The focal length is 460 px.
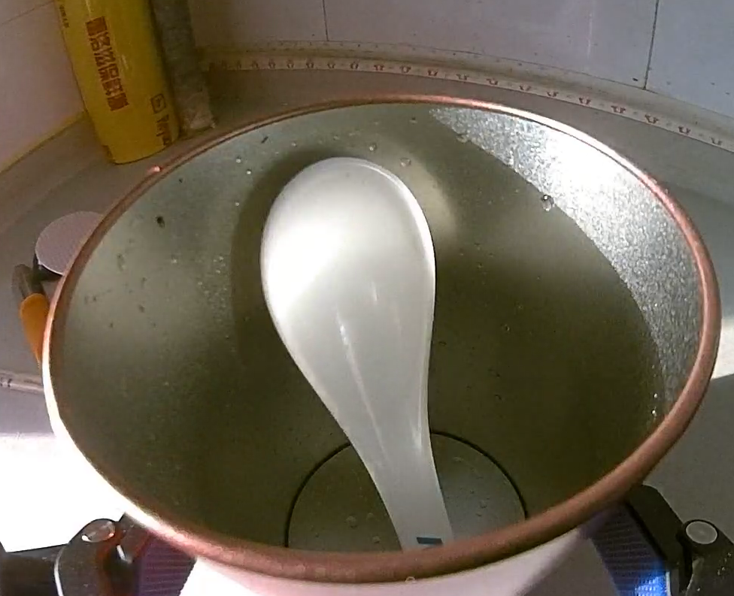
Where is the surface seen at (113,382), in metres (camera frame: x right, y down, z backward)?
(-0.053, 0.017, -0.085)

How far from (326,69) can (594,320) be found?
0.393m

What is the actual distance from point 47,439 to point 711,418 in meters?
0.325

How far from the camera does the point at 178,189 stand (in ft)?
0.350

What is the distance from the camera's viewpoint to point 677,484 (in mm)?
147

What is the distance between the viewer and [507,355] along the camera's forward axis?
132 millimetres

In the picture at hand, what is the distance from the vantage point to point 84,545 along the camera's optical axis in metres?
0.068

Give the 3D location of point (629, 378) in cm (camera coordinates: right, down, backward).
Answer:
(5.9, 1.8, -9.2)

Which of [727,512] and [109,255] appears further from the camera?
[727,512]

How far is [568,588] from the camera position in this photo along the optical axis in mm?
128

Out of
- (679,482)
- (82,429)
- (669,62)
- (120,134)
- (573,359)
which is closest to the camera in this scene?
(82,429)

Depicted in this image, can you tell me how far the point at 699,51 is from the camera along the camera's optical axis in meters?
0.239

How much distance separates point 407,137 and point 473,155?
1.7cm

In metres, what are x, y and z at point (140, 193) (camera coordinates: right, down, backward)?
(-0.054, -0.025, -0.100)

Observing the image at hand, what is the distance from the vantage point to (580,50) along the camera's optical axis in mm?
295

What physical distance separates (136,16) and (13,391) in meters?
0.328

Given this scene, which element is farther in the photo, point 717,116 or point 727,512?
point 717,116

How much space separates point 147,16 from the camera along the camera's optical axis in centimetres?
33.6

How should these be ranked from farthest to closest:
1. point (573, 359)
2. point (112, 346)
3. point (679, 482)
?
point (679, 482) > point (573, 359) > point (112, 346)

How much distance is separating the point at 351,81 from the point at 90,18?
0.257 m

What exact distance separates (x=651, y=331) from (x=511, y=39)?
0.325 m

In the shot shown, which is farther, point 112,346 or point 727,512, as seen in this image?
point 727,512

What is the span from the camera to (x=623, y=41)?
0.271 metres
